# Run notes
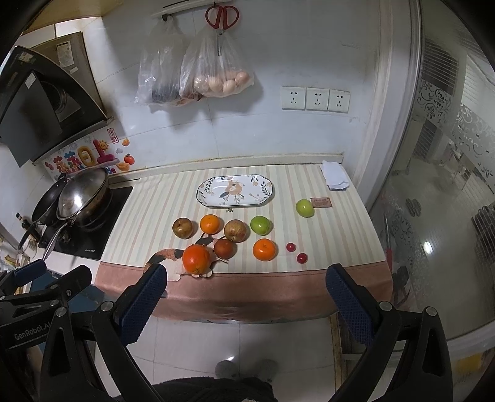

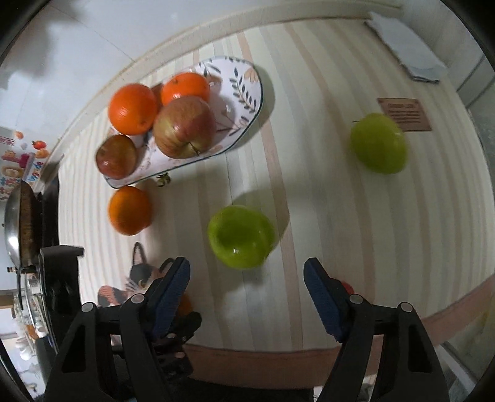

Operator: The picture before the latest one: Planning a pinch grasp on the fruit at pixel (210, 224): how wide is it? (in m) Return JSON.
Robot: {"value_m": 0.065}
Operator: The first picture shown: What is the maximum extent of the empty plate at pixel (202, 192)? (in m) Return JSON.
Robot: {"value_m": 0.282}
